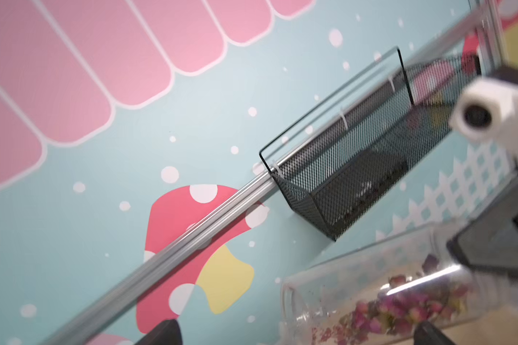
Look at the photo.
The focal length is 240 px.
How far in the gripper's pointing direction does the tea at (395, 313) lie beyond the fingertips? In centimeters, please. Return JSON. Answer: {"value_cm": 3.8}
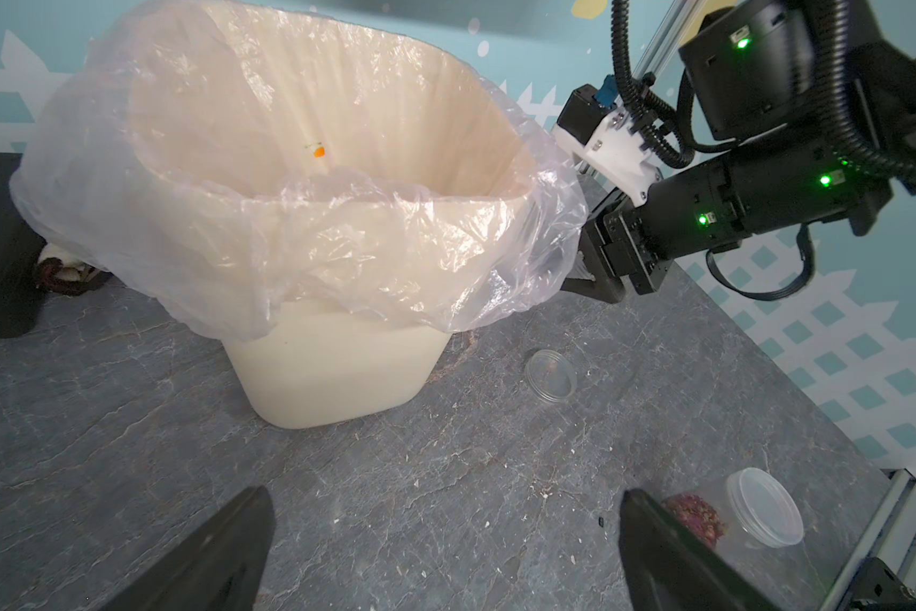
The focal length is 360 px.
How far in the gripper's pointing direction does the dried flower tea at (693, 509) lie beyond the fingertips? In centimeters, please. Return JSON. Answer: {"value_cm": 15.8}
